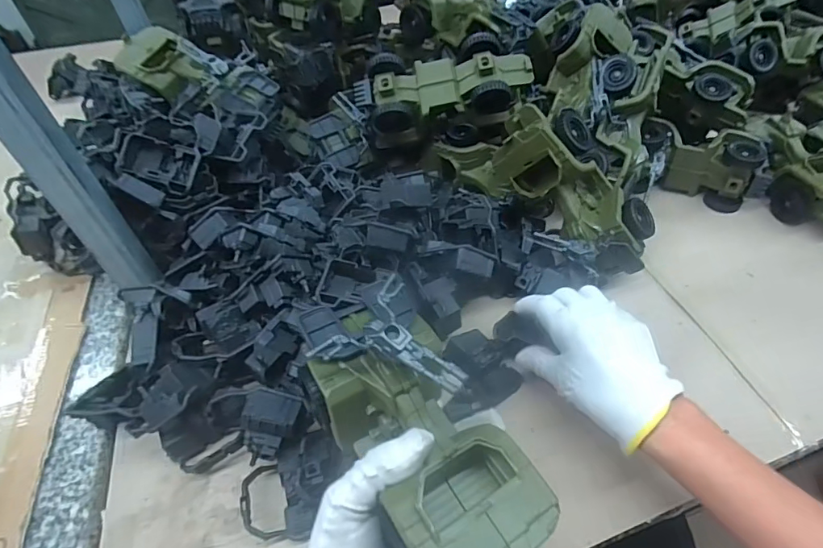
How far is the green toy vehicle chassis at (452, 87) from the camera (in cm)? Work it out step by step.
Edge pixels: (374, 104), (533, 74)
Physical span ≈ 18.9 cm
Apparent span = √((533 - 374)² + (104 - 74)²) = 162 px
Focal length ≈ 470 px
Depth = focal length · physical span / apparent span = 470 · 18.9 / 162 = 54.8 cm
